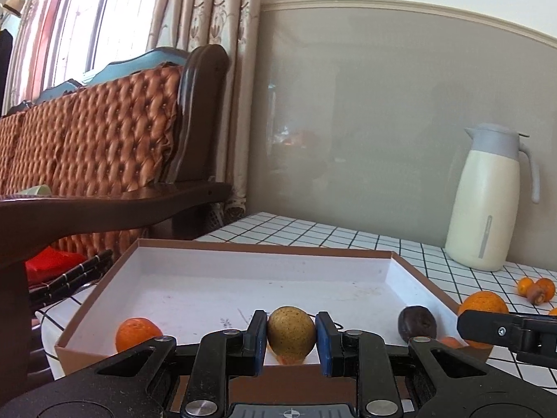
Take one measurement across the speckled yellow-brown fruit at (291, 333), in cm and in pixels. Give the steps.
True span ≈ 2.7 cm
Endpoints: (291, 306), (291, 363)
Apparent span = 363 - 306 = 57 px
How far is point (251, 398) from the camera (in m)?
0.180
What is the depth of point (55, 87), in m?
0.824
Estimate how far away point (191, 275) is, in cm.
36.2
